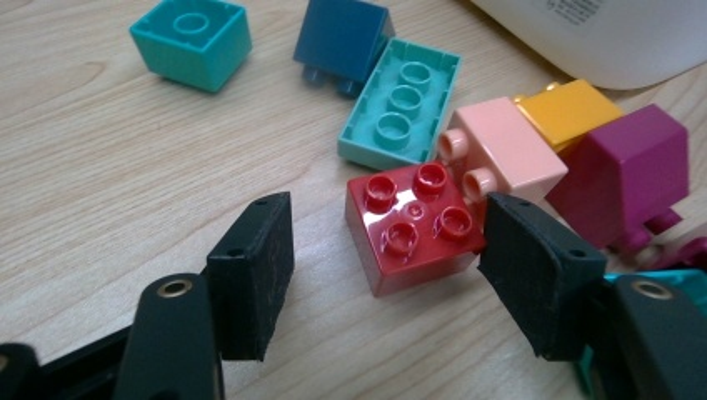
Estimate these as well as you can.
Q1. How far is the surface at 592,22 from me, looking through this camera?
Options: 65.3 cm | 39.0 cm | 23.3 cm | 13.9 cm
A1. 13.9 cm

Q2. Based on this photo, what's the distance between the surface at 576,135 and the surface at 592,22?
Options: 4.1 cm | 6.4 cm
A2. 6.4 cm

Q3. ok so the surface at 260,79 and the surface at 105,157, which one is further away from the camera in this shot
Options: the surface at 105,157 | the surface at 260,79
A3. the surface at 260,79

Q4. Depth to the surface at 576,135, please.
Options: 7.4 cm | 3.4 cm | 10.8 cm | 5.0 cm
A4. 10.8 cm

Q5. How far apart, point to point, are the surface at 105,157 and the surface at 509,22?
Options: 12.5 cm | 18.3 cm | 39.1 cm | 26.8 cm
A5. 18.3 cm

